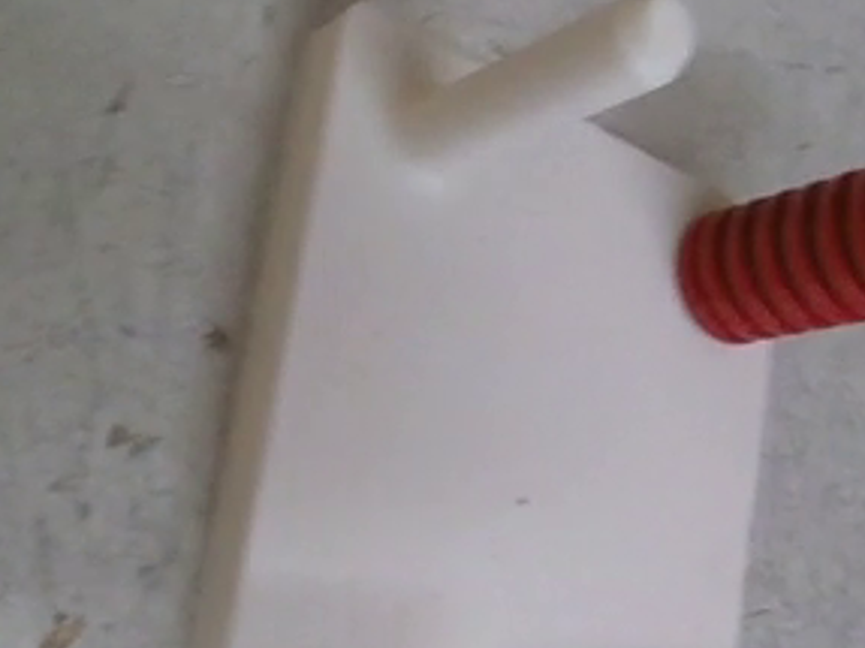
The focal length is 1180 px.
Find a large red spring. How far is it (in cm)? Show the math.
Pixel: (809, 260)
Opposite edges: (809, 186), (834, 325)
Size in the image = √((834 − 809)² + (325 − 186)²) = 141 px
Physical size ≈ 2.7 cm
Depth = focal length × physical size / size in the image = 1180 × 2.7 / 141 = 22.6 cm
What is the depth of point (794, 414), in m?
0.30
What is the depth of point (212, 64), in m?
0.20
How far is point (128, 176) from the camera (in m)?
0.19
